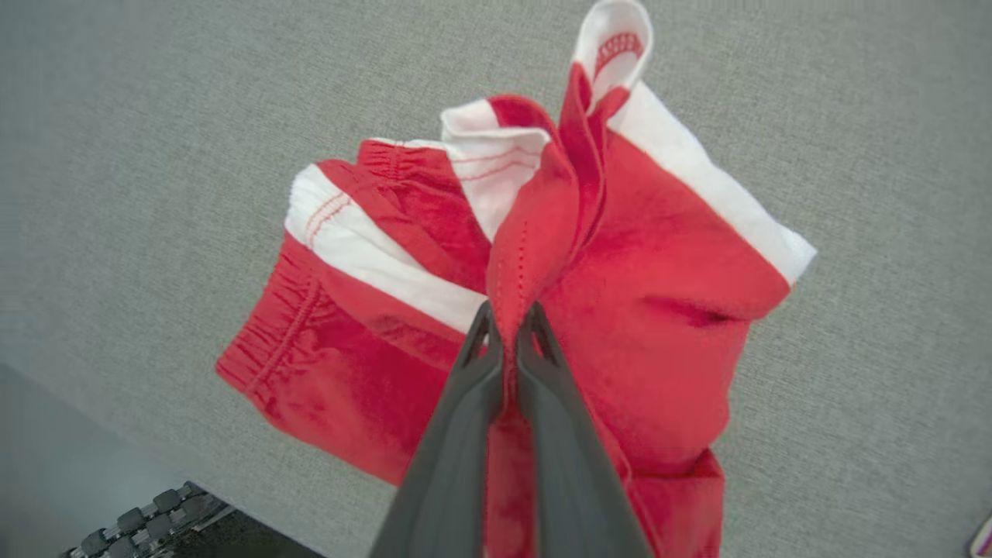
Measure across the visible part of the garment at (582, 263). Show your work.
Actual span ≈ 17.3 cm
Endpoints: (300, 173), (753, 319)
Span in pixels = sqrt((753 - 300)^2 + (319 - 173)^2) = 476 px
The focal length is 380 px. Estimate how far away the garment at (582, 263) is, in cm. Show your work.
Distance = focal length * actual span / span in pixels = 380 * 17.3 / 476 = 13.8 cm
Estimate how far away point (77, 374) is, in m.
0.214
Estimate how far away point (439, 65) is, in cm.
19.9
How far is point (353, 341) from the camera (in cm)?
15.2
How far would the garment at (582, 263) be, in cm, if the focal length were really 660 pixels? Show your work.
Distance = focal length * actual span / span in pixels = 660 * 17.3 / 476 = 24.0 cm
